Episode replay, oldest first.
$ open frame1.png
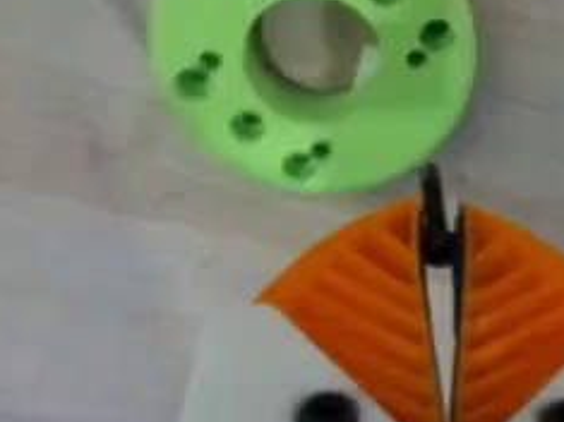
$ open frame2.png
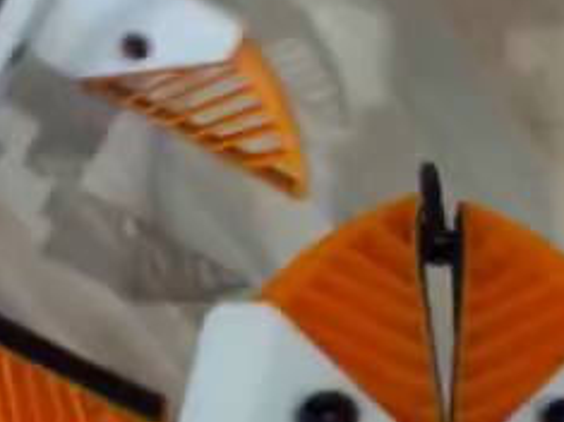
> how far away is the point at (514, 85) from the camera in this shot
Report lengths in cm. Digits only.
43.7
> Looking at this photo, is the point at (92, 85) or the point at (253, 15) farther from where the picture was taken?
point at (253, 15)
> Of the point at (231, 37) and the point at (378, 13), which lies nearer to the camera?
point at (231, 37)
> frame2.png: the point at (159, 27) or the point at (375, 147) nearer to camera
point at (159, 27)
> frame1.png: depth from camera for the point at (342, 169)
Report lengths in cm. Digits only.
25.9
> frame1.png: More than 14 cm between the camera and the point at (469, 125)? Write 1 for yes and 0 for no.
1
